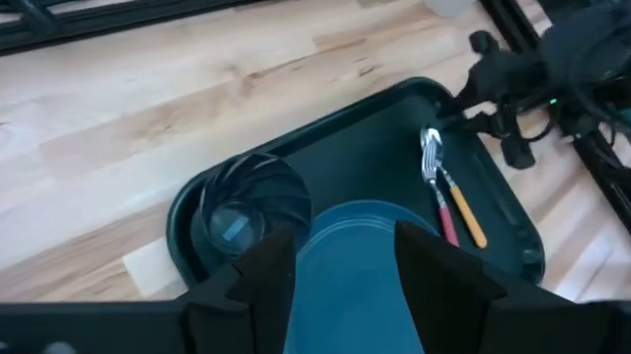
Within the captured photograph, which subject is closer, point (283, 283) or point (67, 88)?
point (283, 283)

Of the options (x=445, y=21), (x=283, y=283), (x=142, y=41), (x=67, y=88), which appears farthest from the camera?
(x=445, y=21)

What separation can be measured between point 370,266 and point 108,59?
378 mm

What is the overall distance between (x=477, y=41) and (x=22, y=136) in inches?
20.13

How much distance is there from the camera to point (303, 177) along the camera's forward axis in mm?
405

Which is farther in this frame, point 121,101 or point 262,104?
point 262,104

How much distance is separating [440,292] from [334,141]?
1.205ft

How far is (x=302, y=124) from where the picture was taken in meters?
0.43

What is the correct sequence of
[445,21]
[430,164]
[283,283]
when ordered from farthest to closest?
[445,21] > [430,164] > [283,283]

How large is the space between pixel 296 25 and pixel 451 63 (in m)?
0.28

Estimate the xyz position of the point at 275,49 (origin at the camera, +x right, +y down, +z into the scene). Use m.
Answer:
(-0.054, -0.169, 0.441)

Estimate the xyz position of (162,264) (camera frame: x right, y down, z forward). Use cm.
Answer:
(-15.0, 8.6, 32.2)

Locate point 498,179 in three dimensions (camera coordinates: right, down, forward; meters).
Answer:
(0.282, 0.004, 0.510)

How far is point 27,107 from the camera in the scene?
315 millimetres

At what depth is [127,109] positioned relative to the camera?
34.9cm

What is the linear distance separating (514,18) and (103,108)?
74.8 centimetres

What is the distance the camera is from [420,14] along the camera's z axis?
57.8 centimetres

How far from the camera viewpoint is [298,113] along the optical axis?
428 millimetres

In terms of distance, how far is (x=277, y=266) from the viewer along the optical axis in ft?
0.24

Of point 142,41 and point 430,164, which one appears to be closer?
point 142,41

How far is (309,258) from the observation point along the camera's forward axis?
0.37m

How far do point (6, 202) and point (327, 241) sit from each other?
0.30 meters

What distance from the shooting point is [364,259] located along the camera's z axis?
1.322ft
